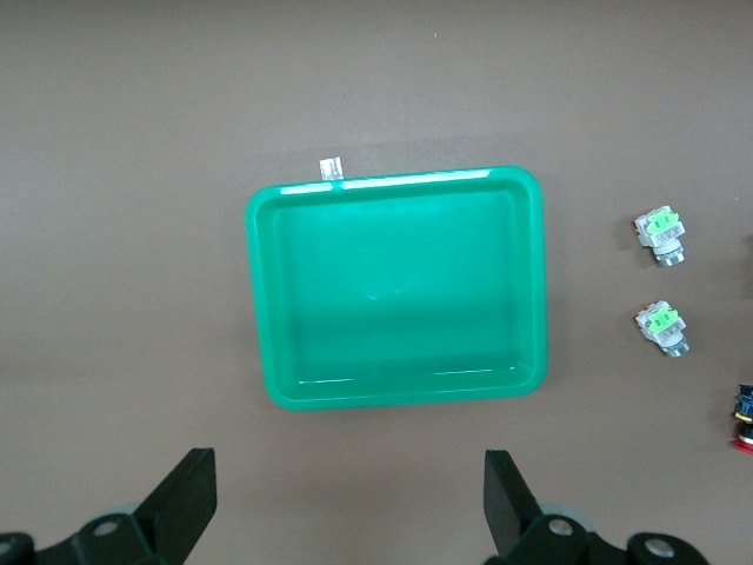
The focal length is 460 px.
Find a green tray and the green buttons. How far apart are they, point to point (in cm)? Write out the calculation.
Green tray: pixel (394, 288), depth ≈ 54.7 cm
Green buttons: pixel (660, 232), depth ≈ 51.6 cm
Gap in the image plane ≈ 30.9 cm
Depth gap = 54.7 - 51.6 = 3.1 cm
Straight-line distance = √(gap in the image plane² + depth gap²) = √(30.9² + 3.1²) = 31.1 cm
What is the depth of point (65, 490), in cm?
60.4
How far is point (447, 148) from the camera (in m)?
0.520
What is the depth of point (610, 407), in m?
0.566
